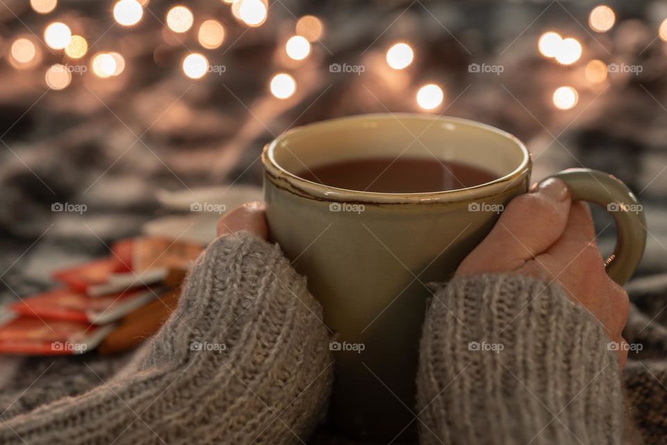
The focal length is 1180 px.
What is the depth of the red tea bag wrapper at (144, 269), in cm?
50.7
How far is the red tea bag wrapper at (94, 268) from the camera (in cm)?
51.0
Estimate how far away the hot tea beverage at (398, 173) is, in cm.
43.8
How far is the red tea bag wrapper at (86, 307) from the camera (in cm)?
48.5
